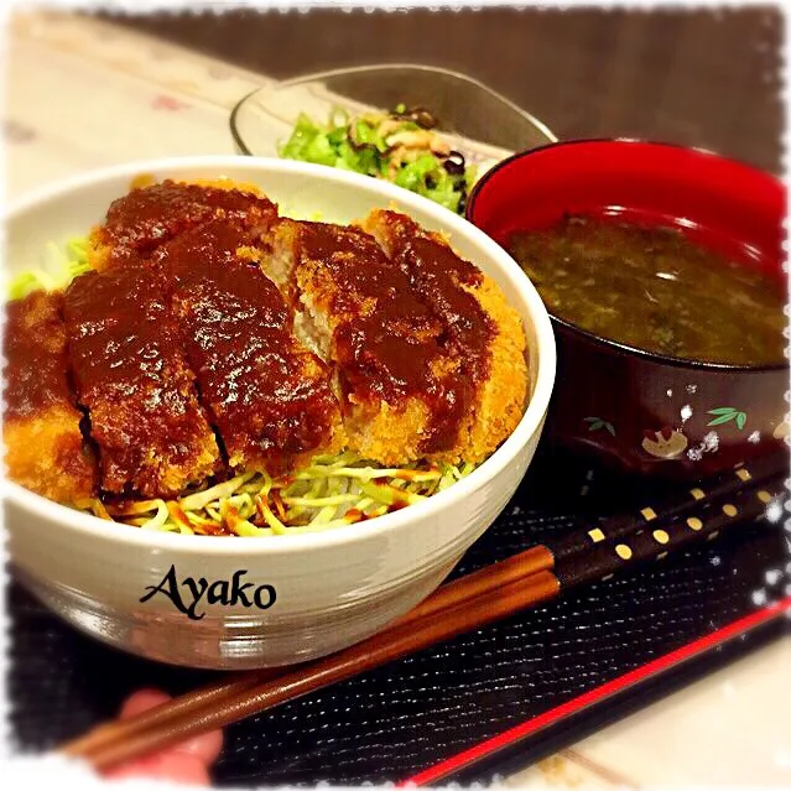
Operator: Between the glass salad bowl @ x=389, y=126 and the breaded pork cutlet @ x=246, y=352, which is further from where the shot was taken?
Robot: glass salad bowl
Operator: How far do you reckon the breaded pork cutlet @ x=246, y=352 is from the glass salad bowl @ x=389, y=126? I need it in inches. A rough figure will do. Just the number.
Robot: 8
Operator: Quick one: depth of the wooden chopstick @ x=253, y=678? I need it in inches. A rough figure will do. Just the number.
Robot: 13
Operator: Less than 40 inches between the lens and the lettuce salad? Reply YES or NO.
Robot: YES
